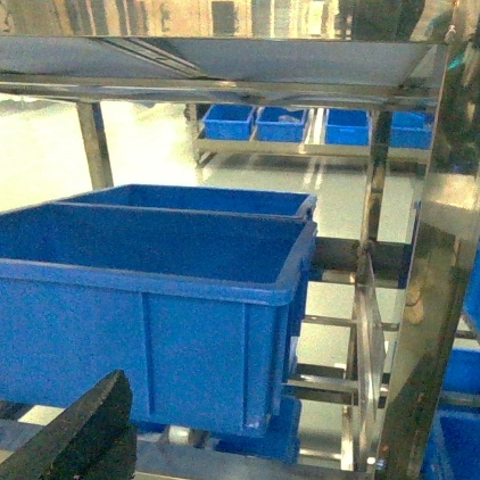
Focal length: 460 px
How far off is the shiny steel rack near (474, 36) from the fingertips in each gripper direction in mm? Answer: Right 83 millimetres; up 61 millimetres; forward 171 millimetres.
